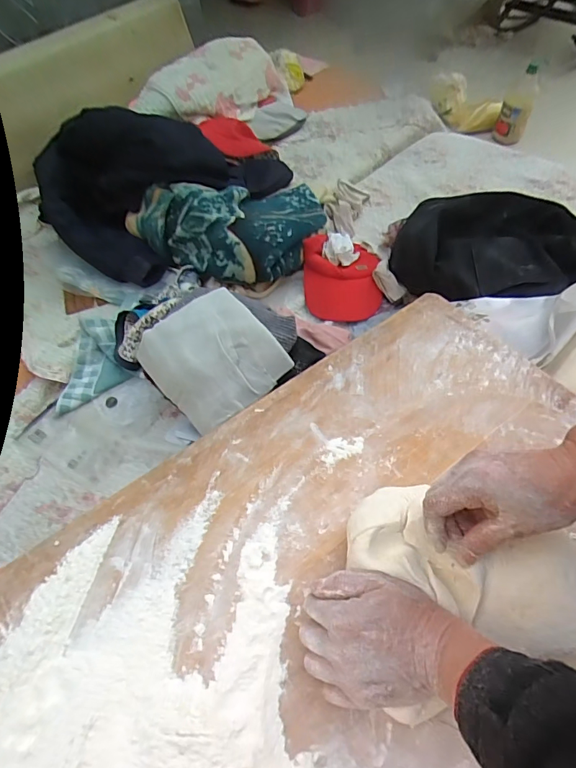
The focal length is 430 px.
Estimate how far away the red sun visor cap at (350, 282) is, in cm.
100.4
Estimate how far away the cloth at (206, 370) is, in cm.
74.6
